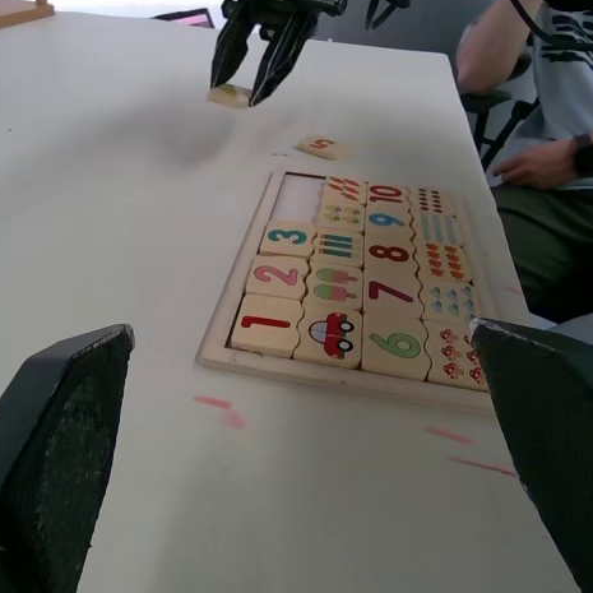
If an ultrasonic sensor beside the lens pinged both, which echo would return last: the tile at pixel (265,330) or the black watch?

The black watch

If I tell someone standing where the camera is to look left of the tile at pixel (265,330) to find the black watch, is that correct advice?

No

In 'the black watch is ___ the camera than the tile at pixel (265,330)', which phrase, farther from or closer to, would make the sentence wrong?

Closer to

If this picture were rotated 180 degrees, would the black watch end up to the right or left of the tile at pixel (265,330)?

Left

